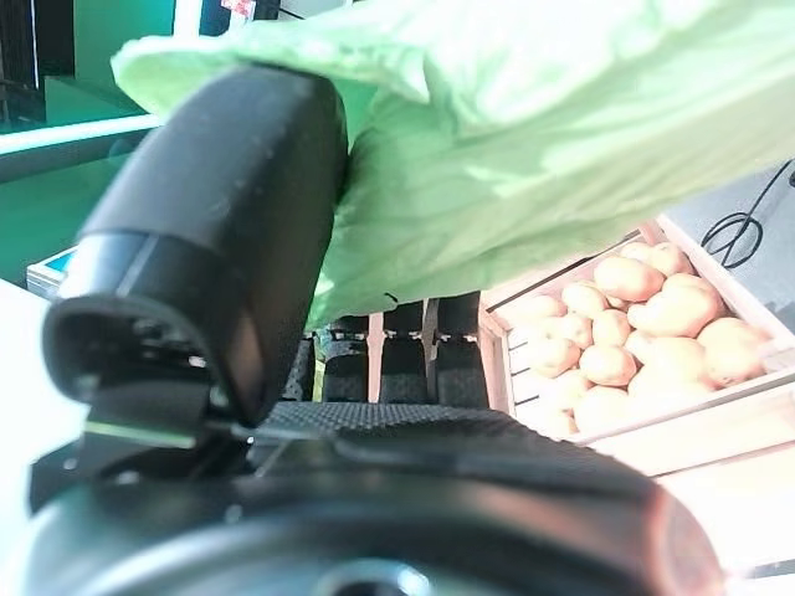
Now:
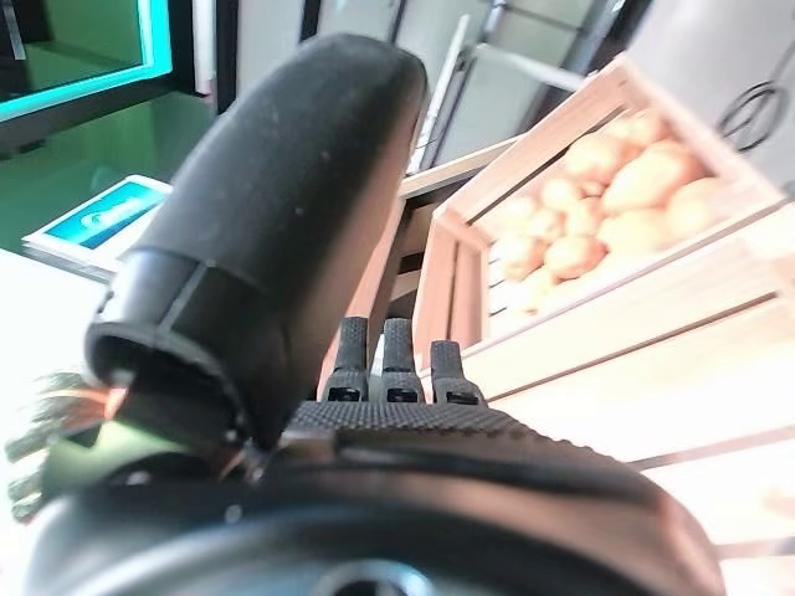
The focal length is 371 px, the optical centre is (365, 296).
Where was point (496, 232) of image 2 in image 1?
[514, 321]
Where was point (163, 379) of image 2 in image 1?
on the gripper
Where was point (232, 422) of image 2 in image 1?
on the gripper
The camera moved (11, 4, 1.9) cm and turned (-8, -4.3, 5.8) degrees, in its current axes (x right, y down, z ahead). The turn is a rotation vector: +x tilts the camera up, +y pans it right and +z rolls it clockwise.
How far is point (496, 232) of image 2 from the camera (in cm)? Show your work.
In image 1: (514, 321)
Lens distortion: small
With the camera's turn undone = (514, 321) rotated by (8, 4.3, -5.8) degrees = (547, 252)
Disparity in x = 547 - 496 = 51 px
Pixels from centre = 547 - 365 = 182 px
Depth = (focal length * move right - pixels from centre * move ahead) / disparity = (371 * 11 - 182 * 1.9) / 51 = (4081 - 345.8) / 51 = 3735.2 / 51 = 73.2 cm
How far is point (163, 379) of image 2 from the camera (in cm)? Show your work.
In image 1: it moves with the camera, so can't triangulate
Depth: about 5.5 cm
